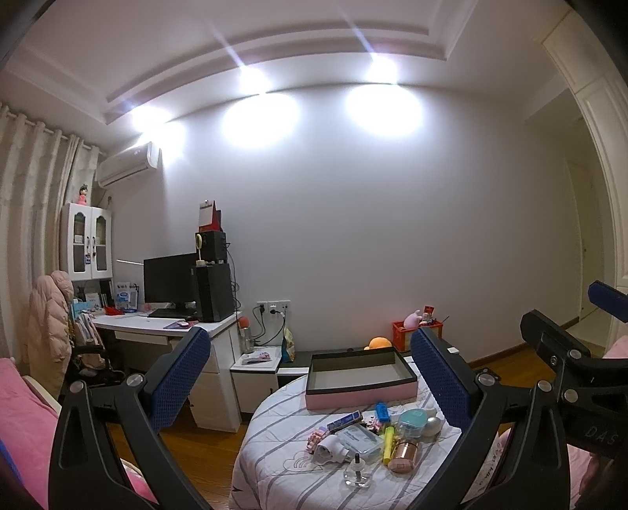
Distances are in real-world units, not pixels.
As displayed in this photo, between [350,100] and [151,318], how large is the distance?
7.676ft

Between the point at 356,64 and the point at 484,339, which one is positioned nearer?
the point at 356,64

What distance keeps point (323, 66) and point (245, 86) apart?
65.8cm

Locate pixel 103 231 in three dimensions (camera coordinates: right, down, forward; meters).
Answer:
(-2.013, -0.267, 1.738)

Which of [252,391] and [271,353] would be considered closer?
[252,391]

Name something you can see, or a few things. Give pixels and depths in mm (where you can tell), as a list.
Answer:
- yellow highlighter [389, 443]: 321 mm
- white plug [329, 451]: 321 mm
- round worktop [275, 451]: 349 mm
- empty rectangular box [360, 379]: 633 mm
- clear glass bottle [357, 473]

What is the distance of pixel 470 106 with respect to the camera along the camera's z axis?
61.90 inches

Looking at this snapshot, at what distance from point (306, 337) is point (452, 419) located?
5.558ft

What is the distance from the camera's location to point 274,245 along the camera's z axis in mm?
1698

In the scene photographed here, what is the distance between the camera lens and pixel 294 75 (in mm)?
1548

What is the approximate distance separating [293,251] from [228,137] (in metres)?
1.090

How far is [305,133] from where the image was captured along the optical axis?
169.1 centimetres

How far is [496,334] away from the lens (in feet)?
5.108

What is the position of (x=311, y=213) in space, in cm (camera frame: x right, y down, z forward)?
(2.8, -31.4, 168.1)

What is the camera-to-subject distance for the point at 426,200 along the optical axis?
63.93 inches

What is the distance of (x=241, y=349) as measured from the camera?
1559mm

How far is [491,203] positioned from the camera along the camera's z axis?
1576 mm

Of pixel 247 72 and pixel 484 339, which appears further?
pixel 484 339
